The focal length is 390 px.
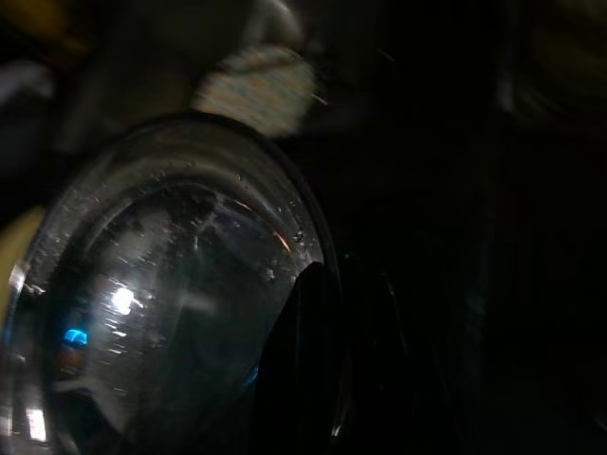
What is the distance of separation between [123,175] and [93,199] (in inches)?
0.74

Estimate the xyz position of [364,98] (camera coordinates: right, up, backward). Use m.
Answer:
(0.037, 0.082, -0.253)

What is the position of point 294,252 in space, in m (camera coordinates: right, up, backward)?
(-0.004, -0.009, -0.127)

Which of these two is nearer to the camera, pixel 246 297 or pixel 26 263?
pixel 246 297

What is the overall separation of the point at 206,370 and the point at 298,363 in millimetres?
83

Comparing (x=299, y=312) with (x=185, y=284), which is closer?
(x=299, y=312)

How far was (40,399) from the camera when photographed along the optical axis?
15.8 centimetres

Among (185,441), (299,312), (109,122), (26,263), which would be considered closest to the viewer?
(299,312)

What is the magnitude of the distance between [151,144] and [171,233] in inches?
1.48

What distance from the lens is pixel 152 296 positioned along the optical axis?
0.165 m

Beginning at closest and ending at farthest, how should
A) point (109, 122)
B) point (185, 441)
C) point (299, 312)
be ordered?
point (299, 312)
point (185, 441)
point (109, 122)

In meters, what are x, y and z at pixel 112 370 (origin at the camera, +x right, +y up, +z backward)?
(-0.082, -0.062, -0.162)

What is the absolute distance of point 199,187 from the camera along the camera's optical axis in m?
0.157

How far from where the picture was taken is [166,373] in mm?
151

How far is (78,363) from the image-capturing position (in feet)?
0.542

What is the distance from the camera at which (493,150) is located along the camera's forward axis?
0.683ft

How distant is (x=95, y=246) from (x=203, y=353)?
0.074 m

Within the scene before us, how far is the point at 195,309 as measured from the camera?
0.152 meters

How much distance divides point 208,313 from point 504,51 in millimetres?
224

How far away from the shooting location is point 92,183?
0.541ft

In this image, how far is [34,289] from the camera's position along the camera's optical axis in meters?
0.171

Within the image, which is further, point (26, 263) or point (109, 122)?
point (109, 122)

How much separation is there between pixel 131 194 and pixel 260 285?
75 mm
